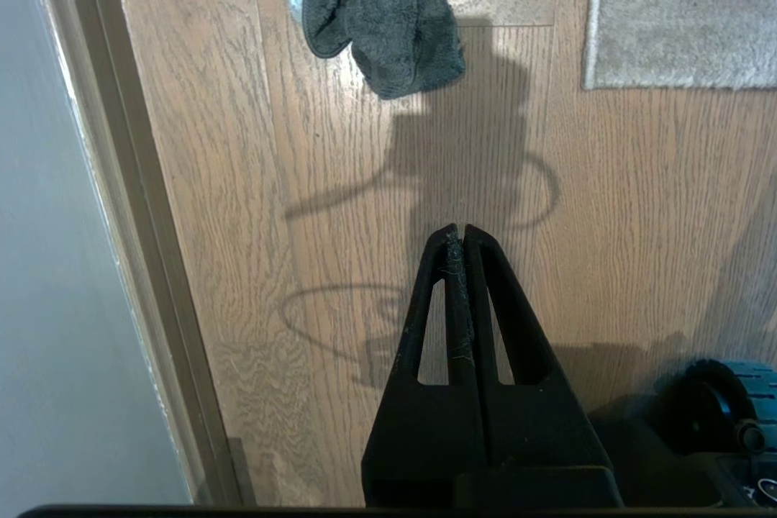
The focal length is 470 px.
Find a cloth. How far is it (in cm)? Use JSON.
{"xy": [391, 44], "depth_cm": 34.5}
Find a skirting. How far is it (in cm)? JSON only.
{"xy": [147, 252], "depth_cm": 43.5}
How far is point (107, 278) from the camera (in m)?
0.406
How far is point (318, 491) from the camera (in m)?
0.640
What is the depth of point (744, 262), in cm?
49.1
